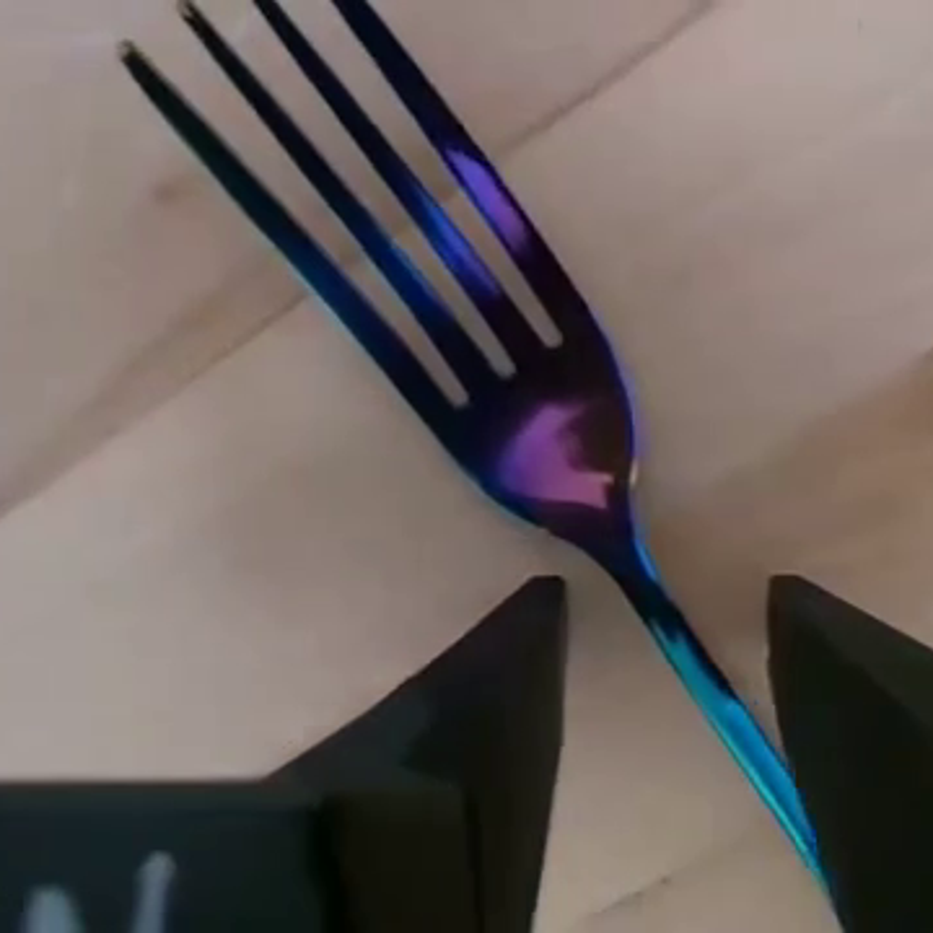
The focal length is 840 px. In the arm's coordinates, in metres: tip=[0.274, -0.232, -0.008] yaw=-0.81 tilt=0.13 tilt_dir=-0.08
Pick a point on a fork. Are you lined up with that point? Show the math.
Fork: pixel (514, 390)
Going straight down, the gripper lands at: (672, 621)
Error right in the picture ≈ -0.019 m
Error up in the picture ≈ 0.031 m
Picture right, in the arm's axes = (cos(yaw), sin(yaw)) = (cos(-0.81), sin(-0.81)) = (0.689, -0.724)
Picture up, in the arm's axes = (-sin(yaw), cos(yaw)) = (0.724, 0.689)
Move = error right * picture right + error up * picture up = -0.019 * (0.689, -0.724) + 0.031 * (0.724, 0.689) = (0.009, 0.035) m
New position = tip + move = (0.274, -0.232) + (0.009, 0.035) = (0.283, -0.197) m
Distance to move = sqrt(0.009^2 + 0.035^2) = 0.036 m
Lined up (within 0.02 m)? 0.036 >= 0.02, so no
